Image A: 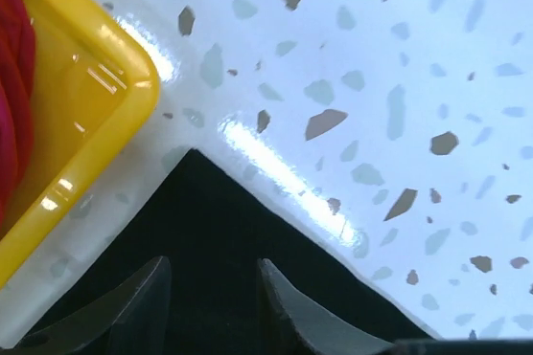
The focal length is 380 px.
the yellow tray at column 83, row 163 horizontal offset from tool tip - Left by 4.8 centimeters.
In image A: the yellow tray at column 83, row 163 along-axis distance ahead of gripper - 2.5 centimeters.
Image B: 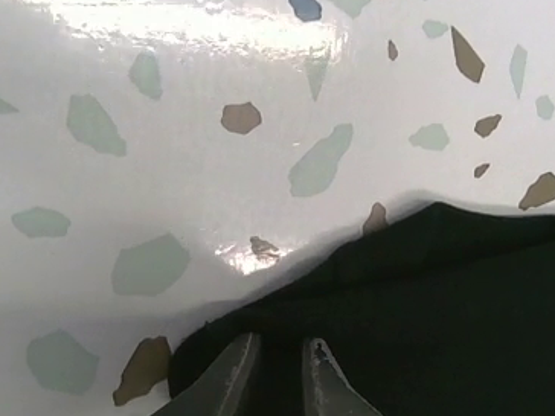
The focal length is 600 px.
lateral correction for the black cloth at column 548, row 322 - Right.
